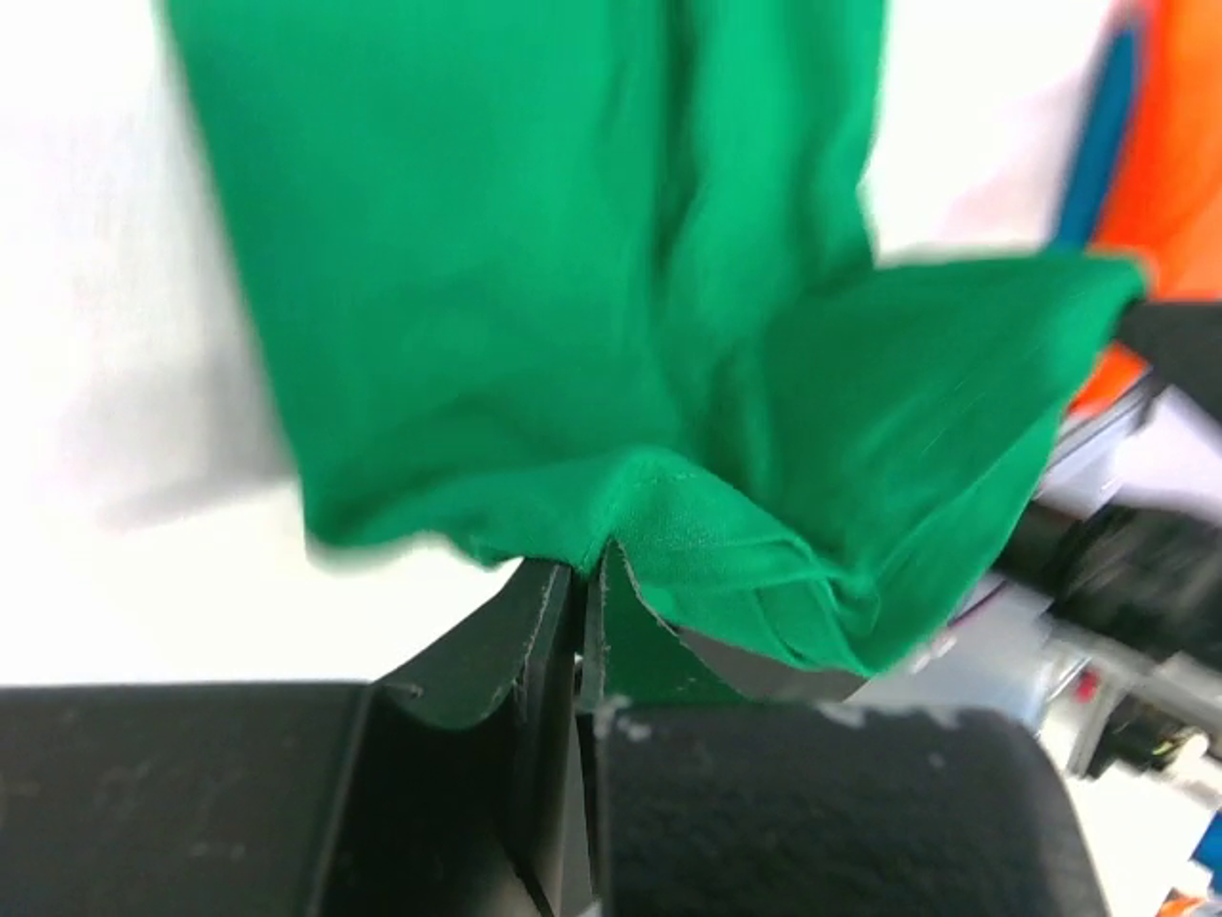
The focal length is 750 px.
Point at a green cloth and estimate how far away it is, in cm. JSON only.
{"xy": [575, 310], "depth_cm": 21.8}
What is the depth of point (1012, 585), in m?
0.426
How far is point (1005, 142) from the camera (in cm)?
33.9
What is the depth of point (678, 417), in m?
0.239
